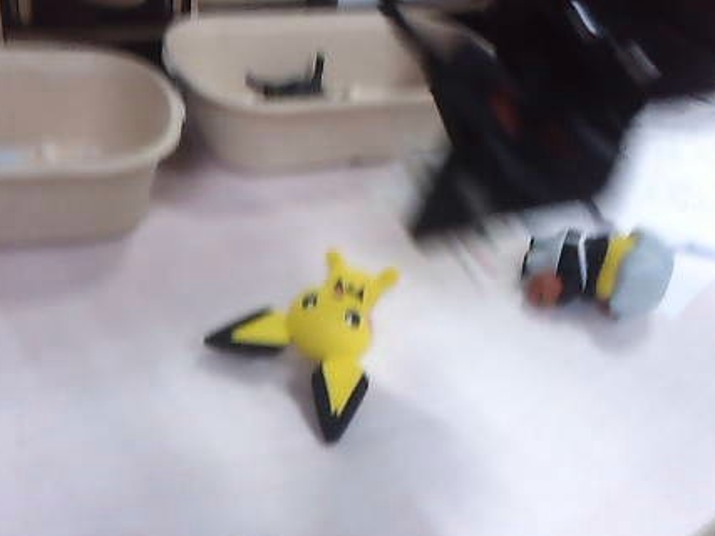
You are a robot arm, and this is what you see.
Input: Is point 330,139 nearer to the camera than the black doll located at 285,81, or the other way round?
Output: point 330,139
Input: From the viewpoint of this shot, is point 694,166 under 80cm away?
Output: yes
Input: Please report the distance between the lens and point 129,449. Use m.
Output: 0.253m
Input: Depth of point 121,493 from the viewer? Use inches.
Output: 9.4in
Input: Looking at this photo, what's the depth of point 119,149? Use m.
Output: 0.382m
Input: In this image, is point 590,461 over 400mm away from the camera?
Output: no
